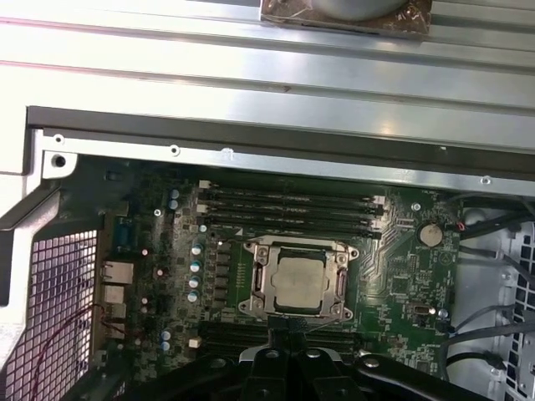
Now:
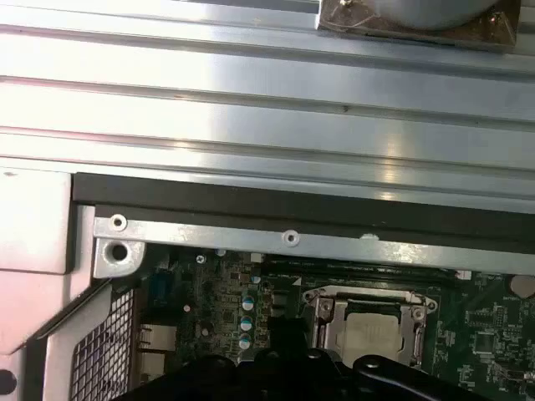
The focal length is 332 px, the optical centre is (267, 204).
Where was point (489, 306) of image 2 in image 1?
[403, 254]
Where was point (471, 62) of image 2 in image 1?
[393, 48]
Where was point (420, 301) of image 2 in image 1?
[344, 249]
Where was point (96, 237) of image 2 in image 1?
[44, 150]
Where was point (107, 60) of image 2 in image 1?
[80, 46]
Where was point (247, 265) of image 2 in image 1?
[196, 217]
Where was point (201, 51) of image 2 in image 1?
[162, 39]
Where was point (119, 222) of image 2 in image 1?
[59, 140]
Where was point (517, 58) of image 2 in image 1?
[432, 46]
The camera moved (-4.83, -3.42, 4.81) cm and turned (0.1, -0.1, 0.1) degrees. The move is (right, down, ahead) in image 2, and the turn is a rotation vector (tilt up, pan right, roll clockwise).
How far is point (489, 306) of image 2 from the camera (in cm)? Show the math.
In image 1: (403, 254)
Lens distortion: small
Corrected for the turn = (403, 254) rotated by (-0.1, 0.1, -0.1) degrees = (404, 254)
Shift in x = 404 - 489 = -85 px
Pixels from centre = 404 - 267 = 137 px
Depth = (focal length * move right - pixels from centre * move ahead) / shift = (332 * (-4.83) - 137 * 4.81) / (-85) = (-1603.56 - 658.97) / (-85) = -2262.53 / (-85) = 26.6 cm
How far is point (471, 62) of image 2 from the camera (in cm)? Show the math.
In image 1: (393, 48)
Lens distortion: small
Corrected for the turn = (393, 48) rotated by (-0.1, 0.1, -0.1) degrees = (393, 48)
Shift in x = 393 - 471 = -78 px
Pixels from centre = 393 - 267 = 126 px
Depth = (focal length * move right - pixels from centre * move ahead) / shift = (332 * (-4.83) - 126 * 4.81) / (-78) = (-1603.56 - 606.06) / (-78) = -2209.62 / (-78) = 28.3 cm
